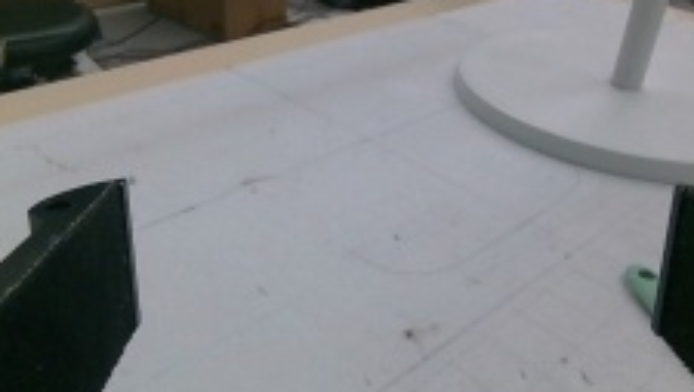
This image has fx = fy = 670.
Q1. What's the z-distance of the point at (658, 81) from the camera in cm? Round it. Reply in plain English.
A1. The point at (658, 81) sits about 43 cm away.

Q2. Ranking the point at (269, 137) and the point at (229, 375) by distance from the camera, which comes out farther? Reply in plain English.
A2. The more distant is the point at (269, 137).

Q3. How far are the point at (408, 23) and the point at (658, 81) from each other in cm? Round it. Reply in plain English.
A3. Estimated: 20 cm.

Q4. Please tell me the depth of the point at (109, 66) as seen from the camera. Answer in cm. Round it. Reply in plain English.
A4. I'd estimate 201 cm.

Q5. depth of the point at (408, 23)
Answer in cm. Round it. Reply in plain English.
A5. It's roughly 54 cm from the lens.

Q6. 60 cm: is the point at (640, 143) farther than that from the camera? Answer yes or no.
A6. no

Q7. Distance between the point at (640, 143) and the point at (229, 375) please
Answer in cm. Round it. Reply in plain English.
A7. Around 25 cm, point to point.

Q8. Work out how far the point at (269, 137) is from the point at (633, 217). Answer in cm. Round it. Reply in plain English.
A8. roughly 18 cm

